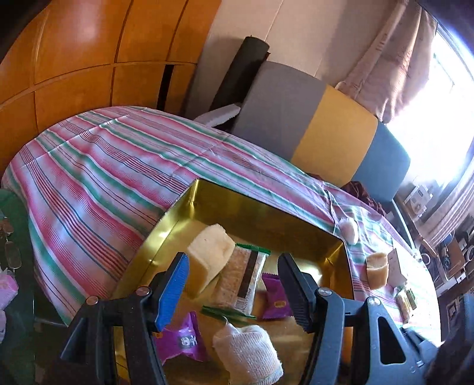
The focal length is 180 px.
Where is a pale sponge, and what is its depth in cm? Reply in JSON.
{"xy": [209, 251], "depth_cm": 17.6}
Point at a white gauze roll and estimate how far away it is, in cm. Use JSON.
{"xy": [246, 350], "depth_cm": 12.8}
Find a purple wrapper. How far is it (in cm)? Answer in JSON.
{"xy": [278, 308], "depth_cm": 18.3}
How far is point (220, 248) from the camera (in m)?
0.185
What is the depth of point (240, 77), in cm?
86.7
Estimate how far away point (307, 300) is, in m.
0.069
